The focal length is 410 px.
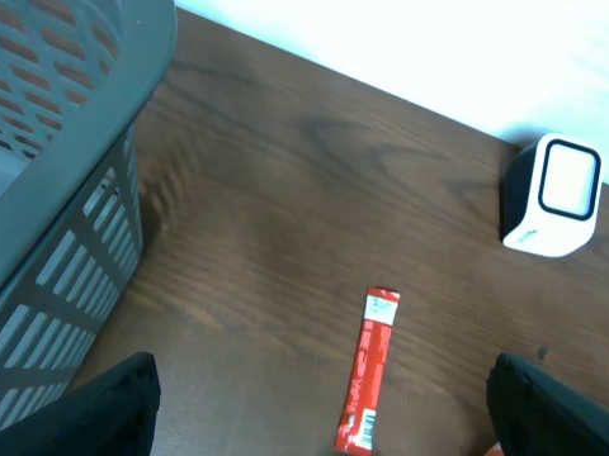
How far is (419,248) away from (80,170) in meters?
0.389

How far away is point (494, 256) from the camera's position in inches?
18.86

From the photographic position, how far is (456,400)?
409 millimetres

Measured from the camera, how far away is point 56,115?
29.6 centimetres

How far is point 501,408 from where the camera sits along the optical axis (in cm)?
8.8

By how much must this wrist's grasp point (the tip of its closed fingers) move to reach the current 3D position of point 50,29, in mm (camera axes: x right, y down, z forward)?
(-139, -139, 128)

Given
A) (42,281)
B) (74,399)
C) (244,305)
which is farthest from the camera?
(244,305)

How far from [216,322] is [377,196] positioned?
226 millimetres

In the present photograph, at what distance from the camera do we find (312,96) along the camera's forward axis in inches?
20.12

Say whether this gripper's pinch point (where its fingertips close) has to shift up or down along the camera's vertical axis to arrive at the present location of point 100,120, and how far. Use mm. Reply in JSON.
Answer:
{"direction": "up", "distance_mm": 70}

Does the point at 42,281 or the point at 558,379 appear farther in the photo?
the point at 558,379

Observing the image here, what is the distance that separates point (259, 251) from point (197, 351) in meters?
0.113

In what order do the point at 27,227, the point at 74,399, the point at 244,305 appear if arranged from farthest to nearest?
1. the point at 244,305
2. the point at 27,227
3. the point at 74,399

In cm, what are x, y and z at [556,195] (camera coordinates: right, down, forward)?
(27.9, -3.6, 44.0)

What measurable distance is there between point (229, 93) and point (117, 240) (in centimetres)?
25.9

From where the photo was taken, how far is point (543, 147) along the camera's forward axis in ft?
1.456

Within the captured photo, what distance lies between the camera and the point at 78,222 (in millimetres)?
216

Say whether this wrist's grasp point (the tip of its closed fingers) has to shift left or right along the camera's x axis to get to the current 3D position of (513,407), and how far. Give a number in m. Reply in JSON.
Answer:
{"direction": "right", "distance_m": 0.039}

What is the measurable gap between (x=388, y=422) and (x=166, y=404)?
20.5 cm

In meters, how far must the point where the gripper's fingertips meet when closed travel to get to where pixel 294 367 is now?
0.313

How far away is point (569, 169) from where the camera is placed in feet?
1.458

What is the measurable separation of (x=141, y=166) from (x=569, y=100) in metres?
0.489

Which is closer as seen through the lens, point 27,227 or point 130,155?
point 27,227

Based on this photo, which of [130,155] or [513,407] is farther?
[130,155]

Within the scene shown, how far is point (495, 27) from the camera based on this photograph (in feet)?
1.376

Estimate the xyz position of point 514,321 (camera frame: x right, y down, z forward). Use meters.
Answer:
(0.238, 0.106, 0.454)

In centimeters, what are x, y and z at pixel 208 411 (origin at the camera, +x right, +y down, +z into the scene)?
(-8.4, 16.2, 36.5)
